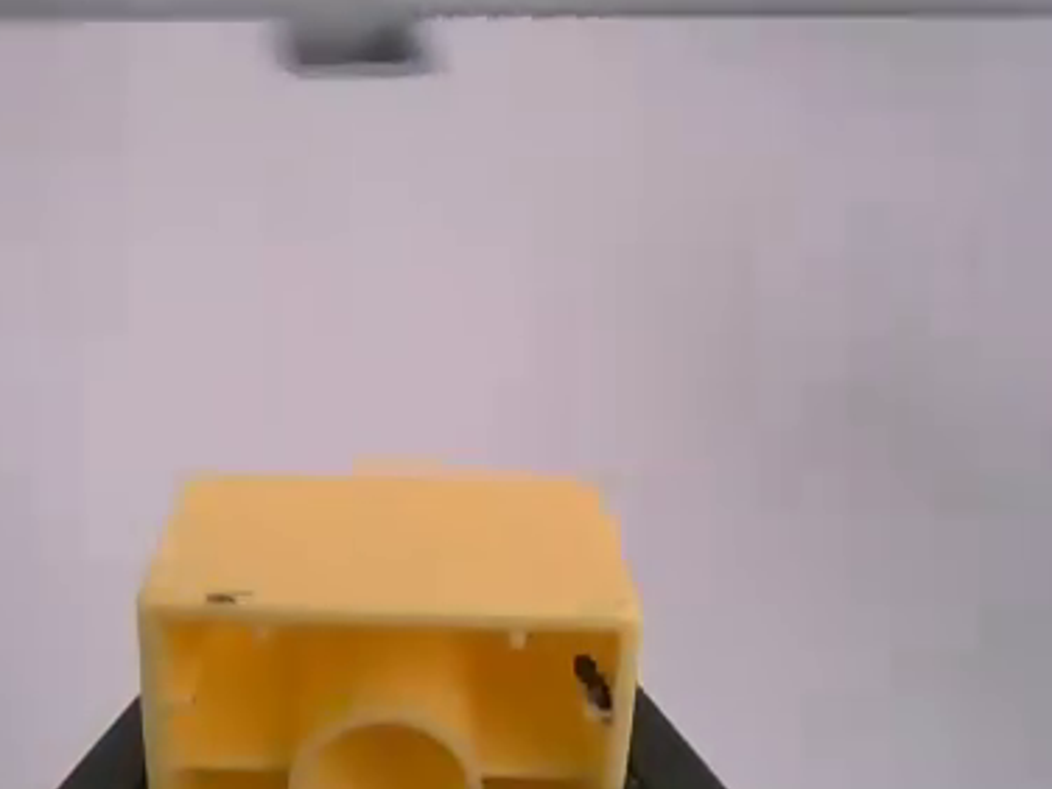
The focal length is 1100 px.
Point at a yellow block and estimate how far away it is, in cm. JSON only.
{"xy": [384, 538], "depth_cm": 7.5}
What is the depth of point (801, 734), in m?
0.34
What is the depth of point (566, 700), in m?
0.07
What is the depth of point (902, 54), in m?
0.51
